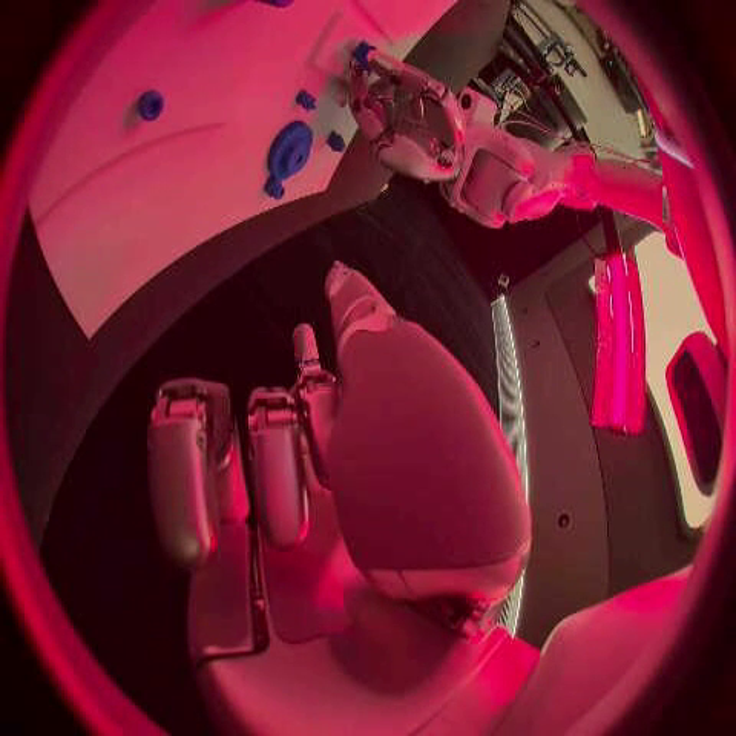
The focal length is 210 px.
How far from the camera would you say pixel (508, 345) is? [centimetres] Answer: 182.1 centimetres
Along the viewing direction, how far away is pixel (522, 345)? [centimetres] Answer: 168.0 centimetres
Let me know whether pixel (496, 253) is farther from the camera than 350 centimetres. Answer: No
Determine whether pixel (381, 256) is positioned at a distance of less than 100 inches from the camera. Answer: Yes
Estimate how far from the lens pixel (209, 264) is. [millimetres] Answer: 213 millimetres
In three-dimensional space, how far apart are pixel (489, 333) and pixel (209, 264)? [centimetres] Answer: 241.8 centimetres
